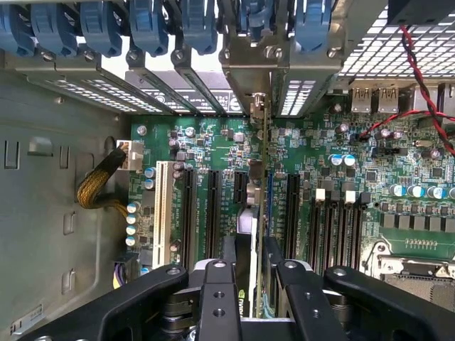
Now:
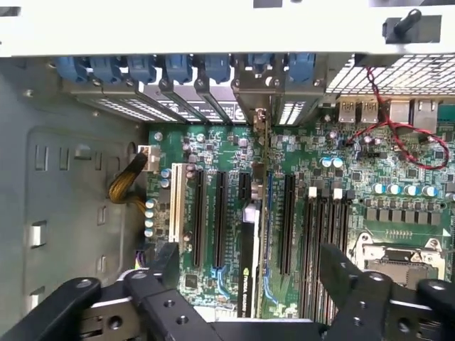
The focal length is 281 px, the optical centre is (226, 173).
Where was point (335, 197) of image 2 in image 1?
[346, 201]
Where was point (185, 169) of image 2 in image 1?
[172, 168]
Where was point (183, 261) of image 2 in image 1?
hidden
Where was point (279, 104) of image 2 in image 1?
[281, 87]
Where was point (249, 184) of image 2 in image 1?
[246, 186]
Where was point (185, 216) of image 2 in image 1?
[172, 222]
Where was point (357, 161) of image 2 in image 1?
[372, 159]
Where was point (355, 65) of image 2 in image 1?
[388, 23]
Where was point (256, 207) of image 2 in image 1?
[253, 214]
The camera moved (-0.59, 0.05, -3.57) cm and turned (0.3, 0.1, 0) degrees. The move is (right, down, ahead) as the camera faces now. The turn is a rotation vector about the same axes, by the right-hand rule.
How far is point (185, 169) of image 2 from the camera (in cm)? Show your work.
In image 1: (172, 168)
Lens distortion: small
Corrected for the turn = (172, 168) rotated by (-0.3, -0.1, 0) degrees = (171, 169)
Parallax in x = 171 - 185 = -14 px
Pixels from centre = 171 - 226 = -55 px
Depth = (focal length · move right - pixels from centre · move ahead) / parallax = (281 · (-0.59) - (-55) · (-3.57)) / (-14) = (-165.79 - 196.35) / (-14) = -362.14 / (-14) = 25.9 cm
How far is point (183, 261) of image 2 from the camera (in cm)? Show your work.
In image 1: hidden, so can't triangulate
Estimated depth ≈ 26.8 cm
